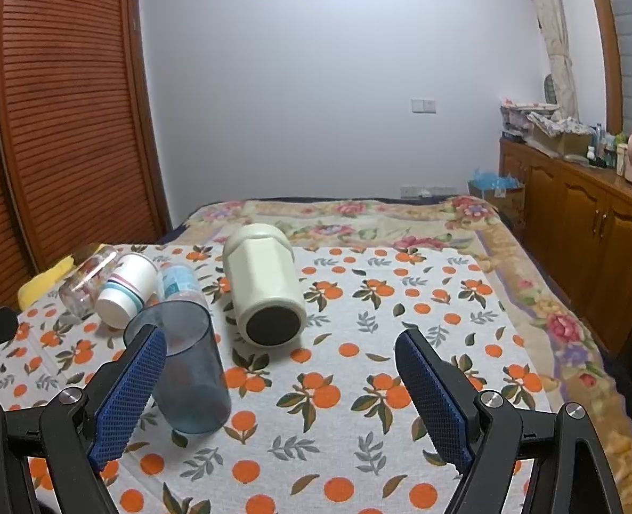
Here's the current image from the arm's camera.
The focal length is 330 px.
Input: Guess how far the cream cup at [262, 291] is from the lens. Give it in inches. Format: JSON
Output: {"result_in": 11.8}
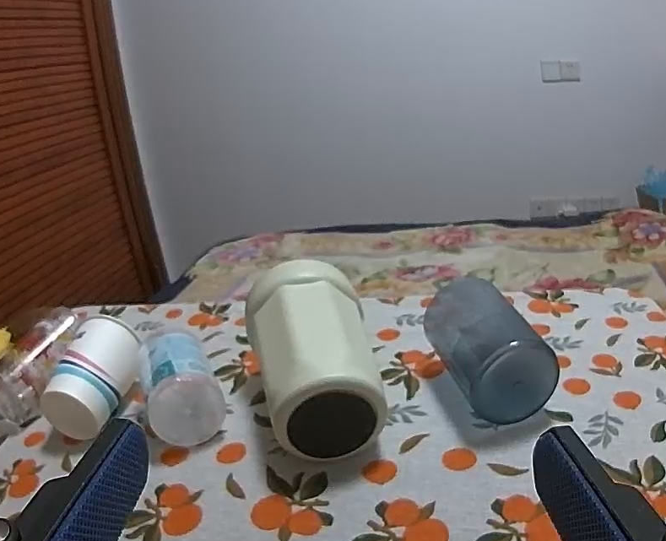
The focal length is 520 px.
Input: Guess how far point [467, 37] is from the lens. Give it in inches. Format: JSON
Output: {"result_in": 76.8}
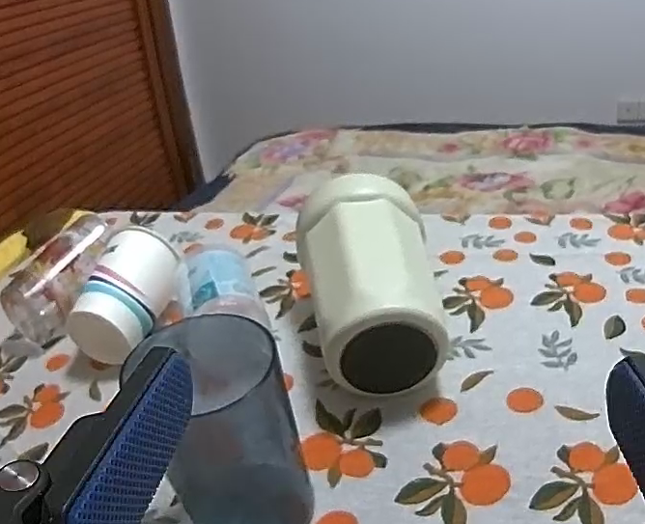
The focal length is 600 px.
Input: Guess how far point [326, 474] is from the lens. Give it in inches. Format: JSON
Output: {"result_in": 11.5}
